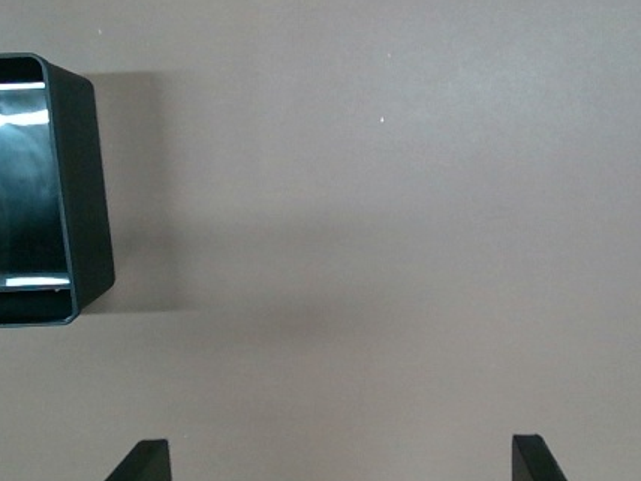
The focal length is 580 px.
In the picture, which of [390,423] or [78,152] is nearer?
[78,152]

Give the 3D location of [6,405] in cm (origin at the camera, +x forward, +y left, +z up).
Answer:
(68.7, 35.0, -18.5)

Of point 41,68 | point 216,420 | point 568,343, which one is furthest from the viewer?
point 216,420

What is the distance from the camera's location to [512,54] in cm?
56.0

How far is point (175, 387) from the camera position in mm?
661

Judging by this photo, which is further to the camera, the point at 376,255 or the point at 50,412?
the point at 50,412

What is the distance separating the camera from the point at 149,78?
1.995 feet

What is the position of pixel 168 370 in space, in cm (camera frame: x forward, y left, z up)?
(65.8, 16.6, -14.4)

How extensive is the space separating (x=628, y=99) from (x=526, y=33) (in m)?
0.123

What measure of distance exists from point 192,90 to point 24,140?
182mm

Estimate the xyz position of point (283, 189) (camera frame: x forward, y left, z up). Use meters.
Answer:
(0.611, 0.037, 0.053)

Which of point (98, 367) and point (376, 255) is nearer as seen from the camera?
point (376, 255)

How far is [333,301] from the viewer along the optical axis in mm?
624

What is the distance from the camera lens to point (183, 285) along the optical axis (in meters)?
0.640

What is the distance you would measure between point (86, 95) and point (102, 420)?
35.5 cm

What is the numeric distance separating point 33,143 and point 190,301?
0.750 feet

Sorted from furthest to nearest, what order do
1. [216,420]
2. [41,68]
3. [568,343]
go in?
[216,420] > [568,343] > [41,68]

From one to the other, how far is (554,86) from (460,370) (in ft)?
1.033

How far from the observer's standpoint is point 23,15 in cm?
61.2

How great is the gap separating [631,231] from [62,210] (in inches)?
21.78

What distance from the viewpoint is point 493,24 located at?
1.830 ft

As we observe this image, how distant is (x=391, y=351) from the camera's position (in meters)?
0.626

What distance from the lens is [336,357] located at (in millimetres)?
634
